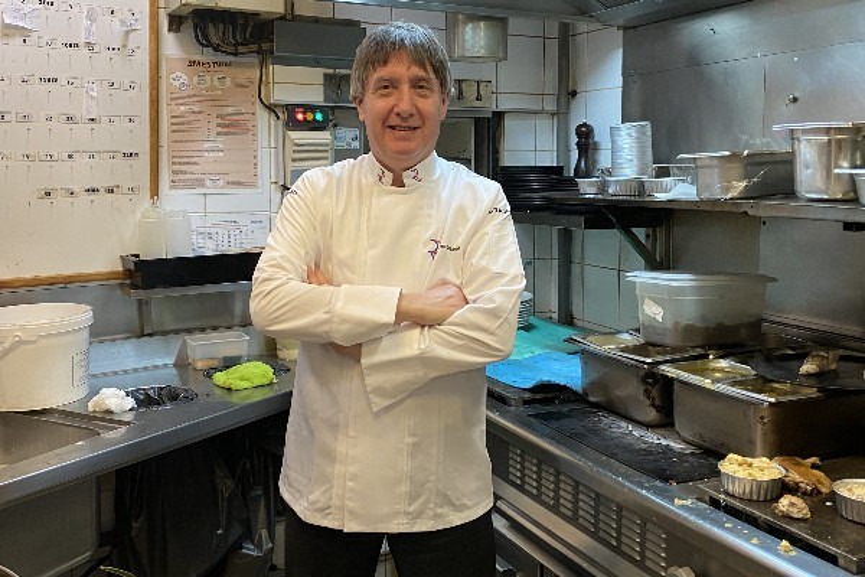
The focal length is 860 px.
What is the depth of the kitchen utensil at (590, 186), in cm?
266.0
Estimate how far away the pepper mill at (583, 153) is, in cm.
319.5
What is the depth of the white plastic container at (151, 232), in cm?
276.2
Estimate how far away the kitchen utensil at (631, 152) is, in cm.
261.7
